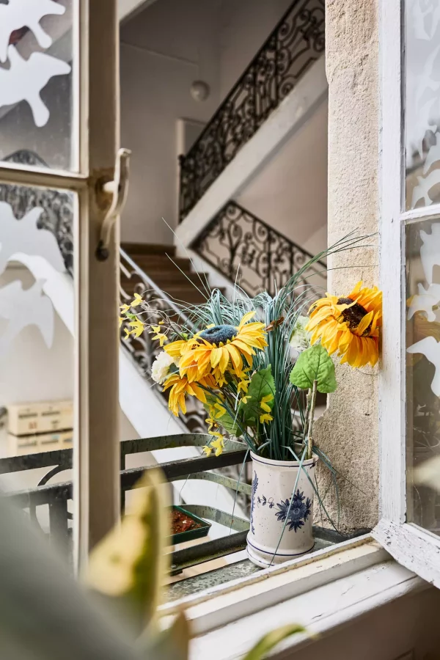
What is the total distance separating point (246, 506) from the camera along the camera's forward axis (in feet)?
10.9

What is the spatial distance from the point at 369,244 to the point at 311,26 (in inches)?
190

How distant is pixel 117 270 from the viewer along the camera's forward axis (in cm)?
77

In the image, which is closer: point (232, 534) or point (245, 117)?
point (232, 534)

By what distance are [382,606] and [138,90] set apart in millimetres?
6497

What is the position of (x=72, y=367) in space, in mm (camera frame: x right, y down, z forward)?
(-200, 50, 742)

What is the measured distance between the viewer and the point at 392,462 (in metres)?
1.04

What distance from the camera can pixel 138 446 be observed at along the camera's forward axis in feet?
3.91

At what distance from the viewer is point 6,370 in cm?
67

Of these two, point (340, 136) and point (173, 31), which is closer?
point (340, 136)

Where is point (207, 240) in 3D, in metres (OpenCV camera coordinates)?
(-0.15, -1.03, 6.22)

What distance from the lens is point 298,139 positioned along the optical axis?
18.5 ft

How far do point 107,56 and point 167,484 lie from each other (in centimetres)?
88

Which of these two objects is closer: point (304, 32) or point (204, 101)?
point (304, 32)

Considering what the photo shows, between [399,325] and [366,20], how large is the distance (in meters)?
0.65

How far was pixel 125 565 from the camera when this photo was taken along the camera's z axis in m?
0.29

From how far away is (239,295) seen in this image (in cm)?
118

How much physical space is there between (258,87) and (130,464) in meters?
4.02

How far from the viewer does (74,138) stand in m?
0.74

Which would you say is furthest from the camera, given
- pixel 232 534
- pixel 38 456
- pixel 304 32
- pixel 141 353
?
pixel 304 32

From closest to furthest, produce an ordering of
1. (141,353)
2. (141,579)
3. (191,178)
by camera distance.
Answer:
(141,579) < (141,353) < (191,178)

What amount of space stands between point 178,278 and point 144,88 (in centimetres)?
257

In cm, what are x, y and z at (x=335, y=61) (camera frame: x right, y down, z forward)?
(26, -60, 122)
